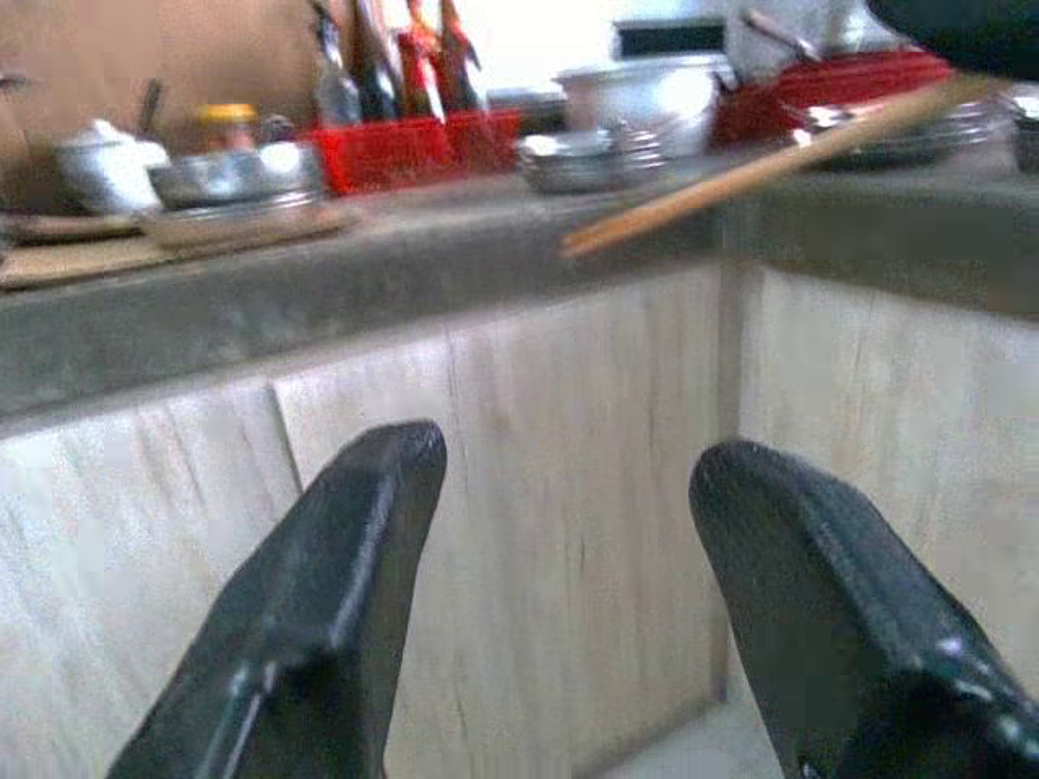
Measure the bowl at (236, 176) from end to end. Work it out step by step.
True size ≈ 13.1 cm
Endpoints: (155, 188), (319, 164)
Size in the image = √((319 - 155)² + (188 - 164)²) = 166 px
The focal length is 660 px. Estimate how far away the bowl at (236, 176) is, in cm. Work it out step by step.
Depth = focal length · true size / size in the image = 660 · 13.1 / 166 = 52.1 cm
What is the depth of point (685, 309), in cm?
72.5
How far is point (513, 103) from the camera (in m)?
1.157
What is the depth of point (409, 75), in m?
0.890
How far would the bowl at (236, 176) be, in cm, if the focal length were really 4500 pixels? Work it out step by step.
Depth = focal length · true size / size in the image = 4500 · 13.1 / 166 = 355.1 cm
